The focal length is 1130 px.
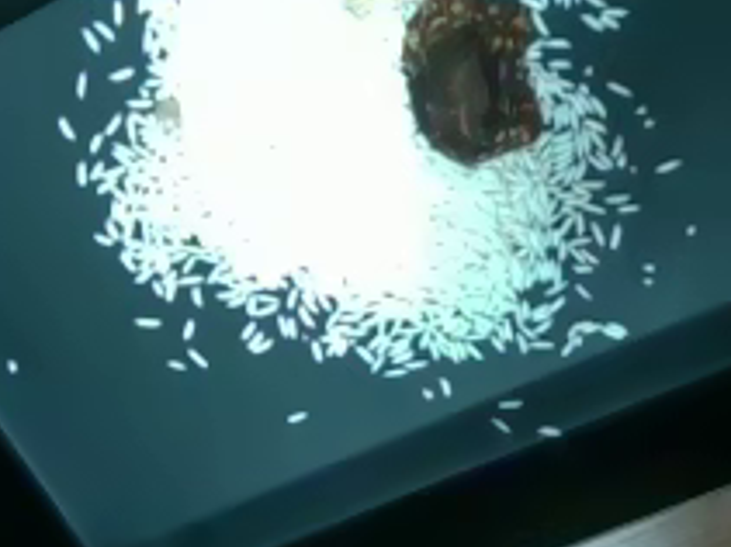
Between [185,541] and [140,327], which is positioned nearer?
[140,327]

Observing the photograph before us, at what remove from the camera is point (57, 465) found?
1.144ft

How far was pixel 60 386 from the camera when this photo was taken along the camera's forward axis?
13.30 inches

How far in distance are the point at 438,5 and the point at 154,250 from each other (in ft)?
0.341

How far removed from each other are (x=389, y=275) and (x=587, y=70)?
77mm

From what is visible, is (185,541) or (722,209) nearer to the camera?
(722,209)

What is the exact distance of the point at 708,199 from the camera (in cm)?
28.6

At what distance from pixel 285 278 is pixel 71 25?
8.5cm

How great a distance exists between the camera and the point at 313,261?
0.309 m

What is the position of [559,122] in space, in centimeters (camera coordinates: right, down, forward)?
(5.0, -3.9, 28.4)

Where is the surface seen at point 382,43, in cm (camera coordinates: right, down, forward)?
(0.5, -5.8, 28.4)

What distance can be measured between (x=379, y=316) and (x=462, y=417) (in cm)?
3.8

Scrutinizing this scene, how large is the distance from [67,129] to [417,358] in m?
0.112

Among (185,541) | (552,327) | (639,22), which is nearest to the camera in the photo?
(639,22)

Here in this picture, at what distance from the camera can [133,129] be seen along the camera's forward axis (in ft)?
0.997

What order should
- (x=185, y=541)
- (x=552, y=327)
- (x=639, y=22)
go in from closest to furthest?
(x=639, y=22)
(x=552, y=327)
(x=185, y=541)

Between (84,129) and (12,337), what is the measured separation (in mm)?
68

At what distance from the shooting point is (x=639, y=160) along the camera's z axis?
0.285 meters

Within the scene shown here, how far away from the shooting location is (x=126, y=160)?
12.12 inches

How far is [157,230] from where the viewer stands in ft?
1.029

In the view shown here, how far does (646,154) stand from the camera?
0.931ft

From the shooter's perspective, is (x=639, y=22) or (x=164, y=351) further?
(x=164, y=351)

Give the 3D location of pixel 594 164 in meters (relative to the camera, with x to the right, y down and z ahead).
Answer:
(0.060, -0.028, 0.287)
